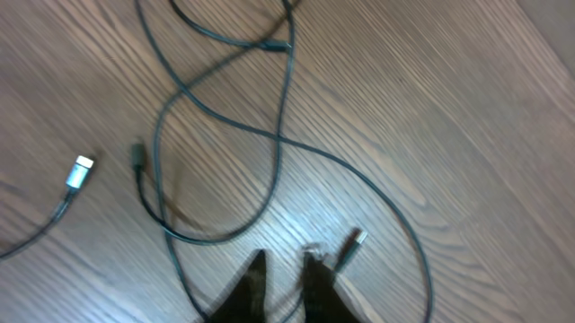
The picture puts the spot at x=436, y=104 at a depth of 33 centimetres.
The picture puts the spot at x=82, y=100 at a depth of 27 centimetres.
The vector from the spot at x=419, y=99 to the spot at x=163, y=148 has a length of 28 centimetres.
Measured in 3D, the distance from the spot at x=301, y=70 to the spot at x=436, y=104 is 16 centimetres.
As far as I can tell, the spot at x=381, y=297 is 31 centimetres from the camera.
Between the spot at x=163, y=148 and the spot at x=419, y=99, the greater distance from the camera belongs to the spot at x=419, y=99.
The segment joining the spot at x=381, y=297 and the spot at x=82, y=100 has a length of 36 centimetres.
